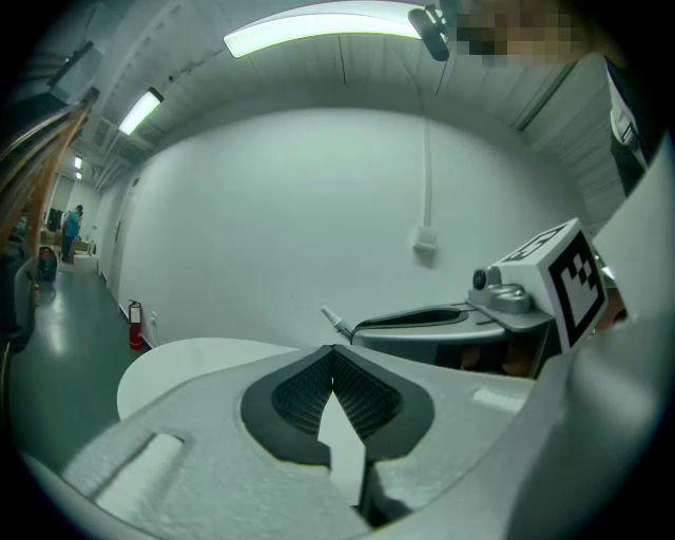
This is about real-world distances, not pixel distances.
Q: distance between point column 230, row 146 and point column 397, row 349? Roughly 151.8 centimeters.
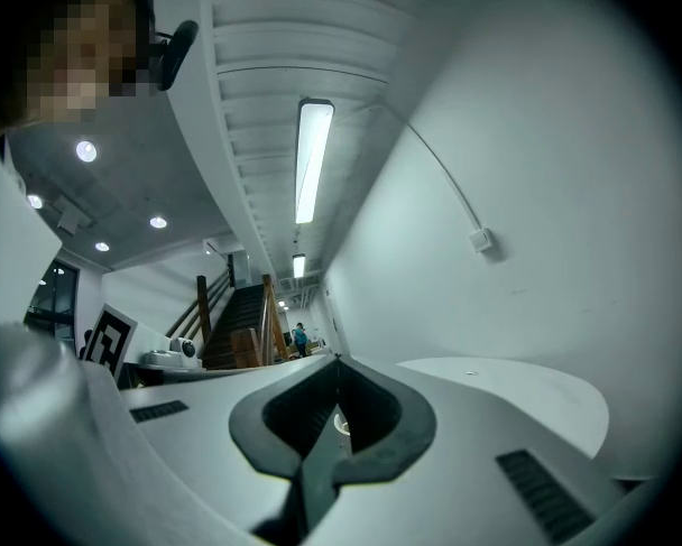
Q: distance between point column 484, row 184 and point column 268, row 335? Roughly 250.5 centimeters.
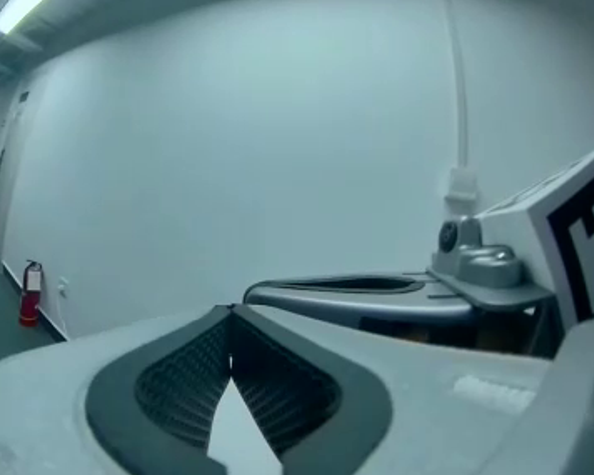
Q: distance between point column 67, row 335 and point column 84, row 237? Roughly 66.7 centimeters.
